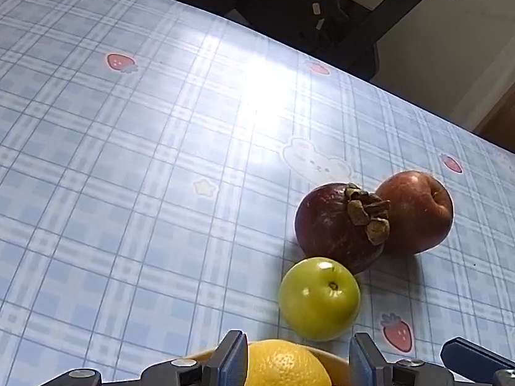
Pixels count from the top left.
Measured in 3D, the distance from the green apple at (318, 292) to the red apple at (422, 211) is 4.4 inches.
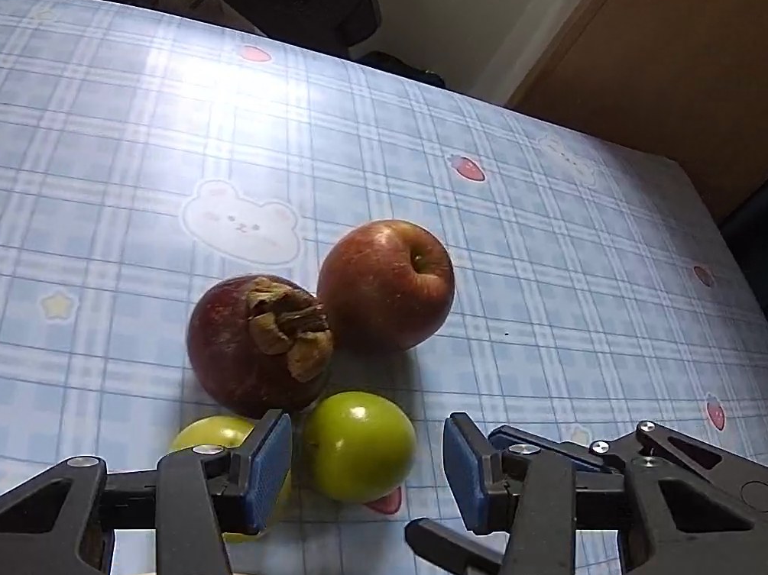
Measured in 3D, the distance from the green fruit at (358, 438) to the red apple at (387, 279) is 2.8 inches.
